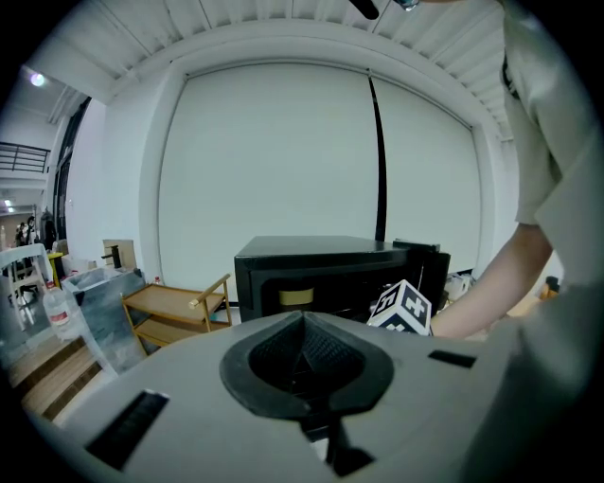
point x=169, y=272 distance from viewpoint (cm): 91.4
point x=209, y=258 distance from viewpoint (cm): 94.8
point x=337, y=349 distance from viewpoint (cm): 6.6
